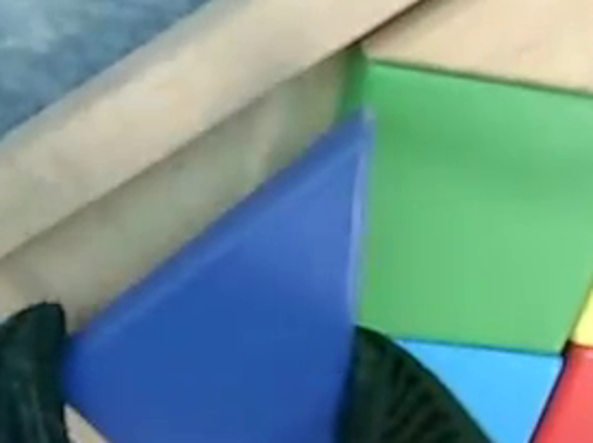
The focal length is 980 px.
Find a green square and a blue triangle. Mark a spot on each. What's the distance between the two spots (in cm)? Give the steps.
Green square: pixel (502, 181), depth: about 11.3 cm
Blue triangle: pixel (209, 372), depth: about 11.1 cm
Gap in the image plane: about 4.0 cm
Depth gap = 11.3 - 11.1 = 0.2 cm
Total distance = sqrt(gap in the image plane^2 + depth gap^2) = sqrt(4.0^2 + 0.2^2) = 4.0 cm
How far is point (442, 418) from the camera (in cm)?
10.2
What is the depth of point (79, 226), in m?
0.121
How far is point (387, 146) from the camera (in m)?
0.110
